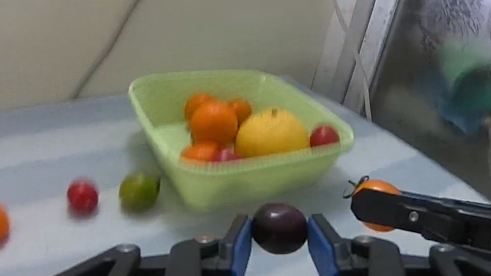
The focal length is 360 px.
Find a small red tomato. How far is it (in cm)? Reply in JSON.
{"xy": [83, 194], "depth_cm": 23.4}
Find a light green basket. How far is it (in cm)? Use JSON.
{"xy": [204, 185], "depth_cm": 25.1}
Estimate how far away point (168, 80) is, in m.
0.36
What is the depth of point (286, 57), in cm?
61.1
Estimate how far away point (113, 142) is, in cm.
33.5
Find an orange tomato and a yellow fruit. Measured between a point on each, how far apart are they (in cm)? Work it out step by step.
Orange tomato: at (215, 121), depth ≈ 30.3 cm
Yellow fruit: at (274, 130), depth ≈ 29.9 cm
Difference in the image plane ≈ 5.1 cm
Depth difference = 30.3 − 29.9 = 0.4 cm
Total distance = √(difference in the image plane² + depth difference²) = √(5.1² + 0.4²) = 5.1 cm
